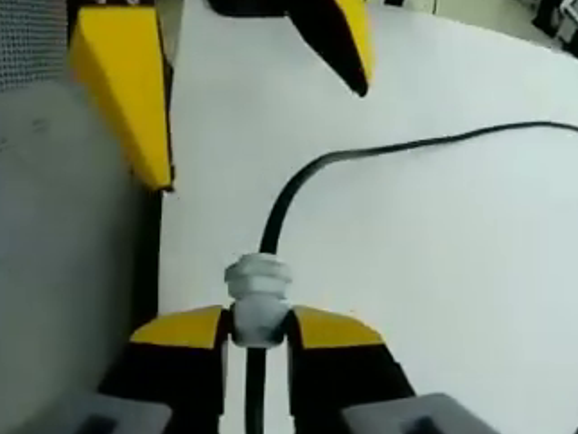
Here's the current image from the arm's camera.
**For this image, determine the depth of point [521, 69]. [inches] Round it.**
19

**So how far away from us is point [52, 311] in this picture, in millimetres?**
187

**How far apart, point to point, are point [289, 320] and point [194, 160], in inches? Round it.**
7

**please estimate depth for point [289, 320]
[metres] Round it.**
0.12

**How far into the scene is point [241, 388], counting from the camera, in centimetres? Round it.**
21

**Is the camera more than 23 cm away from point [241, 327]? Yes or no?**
No

